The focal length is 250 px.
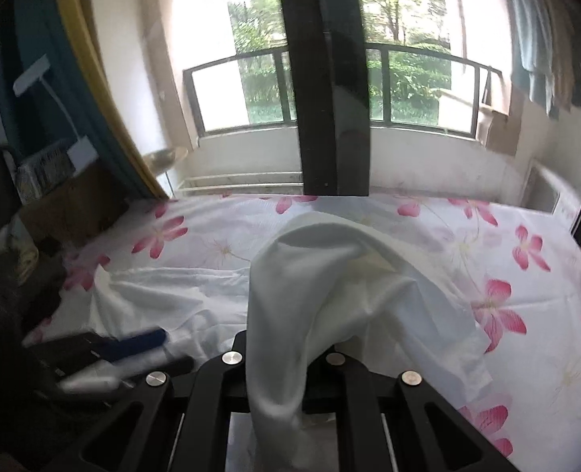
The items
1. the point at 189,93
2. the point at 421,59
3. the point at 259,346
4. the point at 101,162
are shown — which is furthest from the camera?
the point at 189,93

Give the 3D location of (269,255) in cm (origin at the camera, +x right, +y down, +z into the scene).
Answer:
(-0.8, 0.7, 9.1)

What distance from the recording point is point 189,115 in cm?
169.5

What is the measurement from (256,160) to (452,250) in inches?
69.01

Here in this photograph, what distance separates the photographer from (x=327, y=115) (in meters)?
0.37

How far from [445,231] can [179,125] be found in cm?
195.0

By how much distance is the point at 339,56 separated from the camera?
0.31m

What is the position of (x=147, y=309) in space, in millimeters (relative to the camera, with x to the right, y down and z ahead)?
(-180, 91, 264)

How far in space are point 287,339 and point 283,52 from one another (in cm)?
187.3

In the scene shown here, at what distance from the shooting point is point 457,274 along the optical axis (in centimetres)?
25.0

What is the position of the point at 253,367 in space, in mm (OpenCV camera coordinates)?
(-12, 41, 69)

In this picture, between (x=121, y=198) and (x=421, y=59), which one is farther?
(x=421, y=59)

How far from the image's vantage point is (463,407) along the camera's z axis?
0.13m

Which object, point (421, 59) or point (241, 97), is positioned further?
point (241, 97)

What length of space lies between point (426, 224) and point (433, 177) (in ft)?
5.41

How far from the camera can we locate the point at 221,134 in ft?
5.84

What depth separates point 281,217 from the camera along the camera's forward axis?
38.5 centimetres

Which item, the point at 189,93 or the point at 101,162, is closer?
the point at 101,162

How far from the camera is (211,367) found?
71 mm

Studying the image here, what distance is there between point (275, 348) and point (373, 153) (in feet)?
5.90

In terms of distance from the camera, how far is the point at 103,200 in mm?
439

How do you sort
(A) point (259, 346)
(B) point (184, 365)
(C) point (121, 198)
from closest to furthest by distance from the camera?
(A) point (259, 346)
(B) point (184, 365)
(C) point (121, 198)

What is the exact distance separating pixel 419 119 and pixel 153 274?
1.94m
